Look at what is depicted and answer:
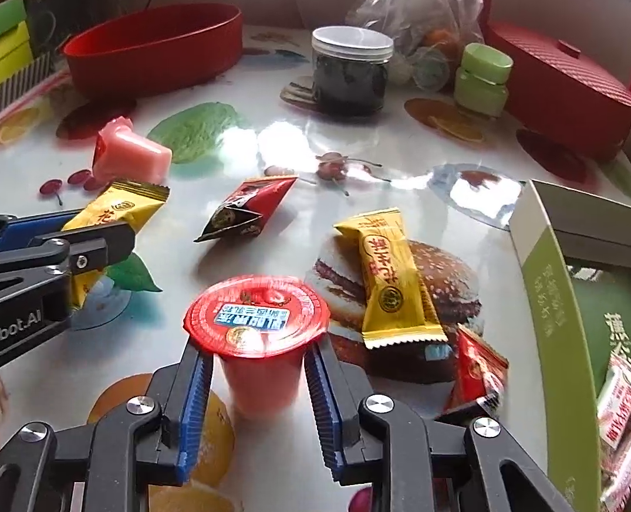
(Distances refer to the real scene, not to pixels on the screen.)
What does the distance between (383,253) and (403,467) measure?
0.379 feet

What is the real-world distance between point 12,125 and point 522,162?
1.681 ft

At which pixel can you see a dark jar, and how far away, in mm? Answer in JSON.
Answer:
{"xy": [351, 73], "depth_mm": 268}

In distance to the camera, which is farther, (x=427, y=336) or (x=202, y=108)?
(x=202, y=108)

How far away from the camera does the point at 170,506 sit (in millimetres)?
106

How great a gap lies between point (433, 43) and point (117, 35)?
406 millimetres

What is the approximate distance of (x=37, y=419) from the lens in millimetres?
116

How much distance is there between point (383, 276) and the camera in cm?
15.9

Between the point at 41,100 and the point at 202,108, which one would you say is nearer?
the point at 202,108

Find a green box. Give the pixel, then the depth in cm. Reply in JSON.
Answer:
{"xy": [554, 312], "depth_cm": 14.9}

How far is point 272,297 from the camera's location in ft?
0.39

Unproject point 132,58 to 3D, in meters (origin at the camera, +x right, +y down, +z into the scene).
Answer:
(-0.162, -0.184, 0.264)

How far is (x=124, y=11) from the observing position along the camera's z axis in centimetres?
46.8

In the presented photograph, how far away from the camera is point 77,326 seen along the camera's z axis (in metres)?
0.15

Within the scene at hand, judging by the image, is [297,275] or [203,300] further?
[297,275]

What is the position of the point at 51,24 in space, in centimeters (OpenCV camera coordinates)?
(-41.4, -38.4, 38.0)

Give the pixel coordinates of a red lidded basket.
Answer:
(560, 91)

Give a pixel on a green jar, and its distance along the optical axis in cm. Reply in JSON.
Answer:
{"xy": [479, 85], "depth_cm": 28.3}

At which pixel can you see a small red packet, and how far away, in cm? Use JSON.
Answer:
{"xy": [479, 371], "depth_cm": 12.9}

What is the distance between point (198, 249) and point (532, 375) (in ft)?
0.61

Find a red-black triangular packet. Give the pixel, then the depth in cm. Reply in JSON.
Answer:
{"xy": [246, 207], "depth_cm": 18.1}

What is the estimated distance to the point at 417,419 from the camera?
7.6 centimetres

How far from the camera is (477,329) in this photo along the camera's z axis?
0.17 metres
